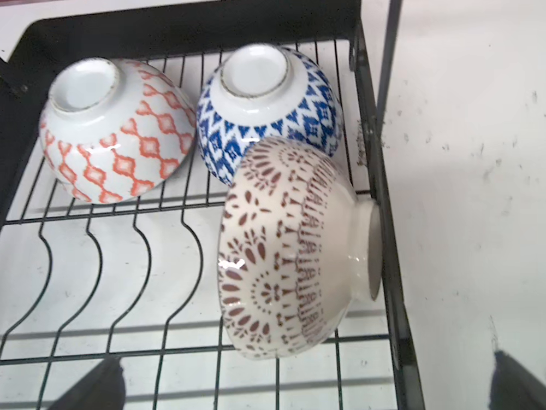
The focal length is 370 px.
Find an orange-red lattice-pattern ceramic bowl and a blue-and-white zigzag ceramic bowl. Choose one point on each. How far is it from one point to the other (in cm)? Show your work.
Orange-red lattice-pattern ceramic bowl: pixel (120, 137), depth ~ 25.0 cm
Blue-and-white zigzag ceramic bowl: pixel (275, 108), depth ~ 24.1 cm
Difference in the image plane ~ 10.7 cm
Depth difference = 25.0 - 24.1 = 0.9 cm
Distance = sqrt(difference in the image plane**2 + depth difference**2) = sqrt(10.7**2 + 0.9**2) = 10.7 cm
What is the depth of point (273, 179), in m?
0.169
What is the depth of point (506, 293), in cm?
24.5
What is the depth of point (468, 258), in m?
0.257
